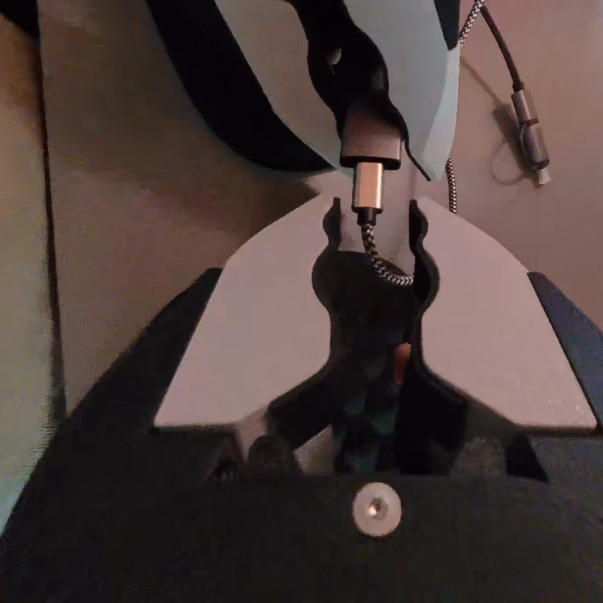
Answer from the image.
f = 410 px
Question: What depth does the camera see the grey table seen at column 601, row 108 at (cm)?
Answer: 25.0 cm

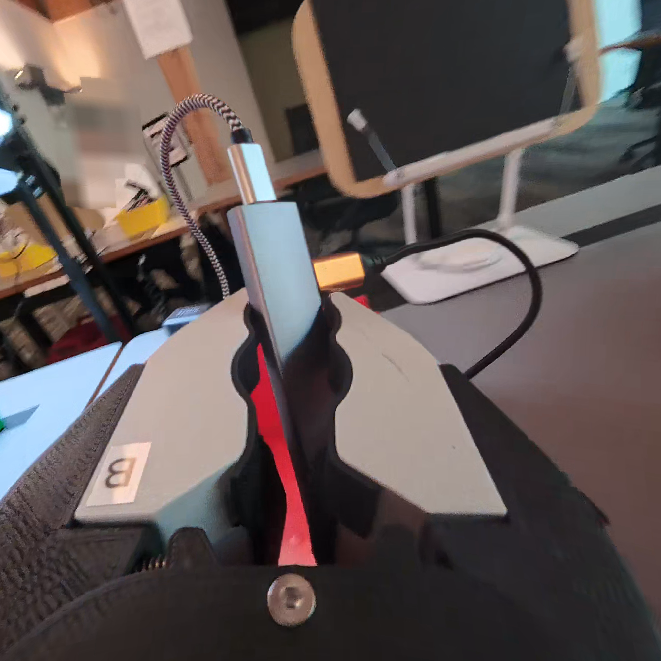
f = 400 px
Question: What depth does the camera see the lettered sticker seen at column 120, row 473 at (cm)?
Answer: 6.6 cm

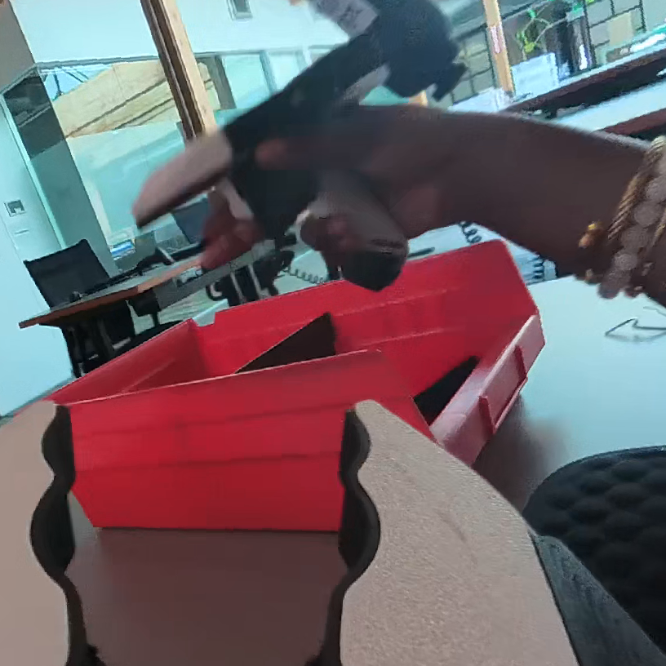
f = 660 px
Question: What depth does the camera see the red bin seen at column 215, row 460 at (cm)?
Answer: 36.6 cm

